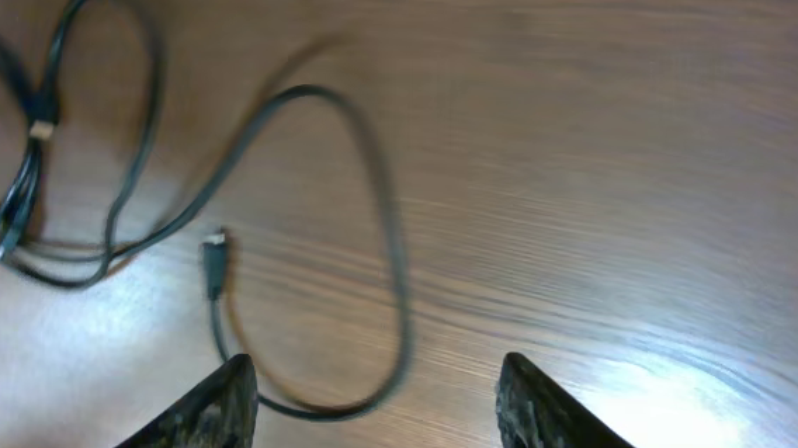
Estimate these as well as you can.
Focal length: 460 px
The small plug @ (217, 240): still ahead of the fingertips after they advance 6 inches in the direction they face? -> yes
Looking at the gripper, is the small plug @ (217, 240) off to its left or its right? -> Going by the photo, left.
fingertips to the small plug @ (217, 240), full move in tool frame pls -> The gripper should go 4.1 inches left, 2.5 inches down and 7.6 inches forward.
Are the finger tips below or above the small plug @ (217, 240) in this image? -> The finger tips appear below the small plug @ (217, 240) in the image.
